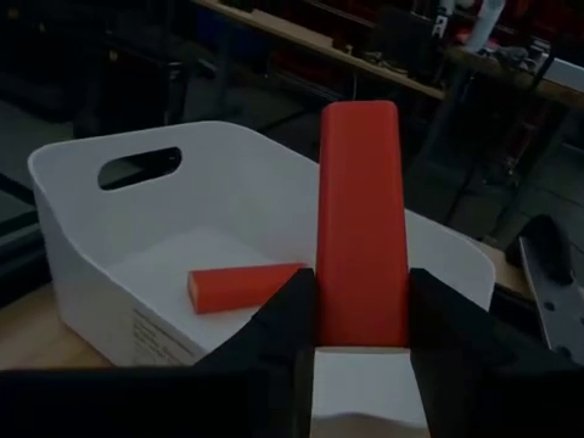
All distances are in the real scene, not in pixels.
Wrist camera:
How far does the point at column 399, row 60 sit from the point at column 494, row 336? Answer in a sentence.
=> A string stretched from the point at column 494, row 336 to the point at column 399, row 60 would measure 244.2 centimeters.
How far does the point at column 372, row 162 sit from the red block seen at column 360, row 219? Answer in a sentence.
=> A string stretched from the red block seen at column 360, row 219 to the point at column 372, row 162 would measure 1.9 centimeters.
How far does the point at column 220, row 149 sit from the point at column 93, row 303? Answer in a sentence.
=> A string stretched from the point at column 93, row 303 to the point at column 220, row 149 would measure 12.5 centimeters.
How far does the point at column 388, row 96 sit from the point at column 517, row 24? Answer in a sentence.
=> A string stretched from the point at column 517, row 24 to the point at column 388, row 96 would measure 161.0 centimeters.
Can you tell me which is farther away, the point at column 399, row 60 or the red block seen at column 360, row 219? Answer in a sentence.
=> Checking the point at column 399, row 60 against the red block seen at column 360, row 219, the farther from the camera turns out to be the point at column 399, row 60.
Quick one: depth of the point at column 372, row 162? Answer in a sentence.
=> Relative to the camera, the point at column 372, row 162 sits at a depth of 11.4 centimeters.
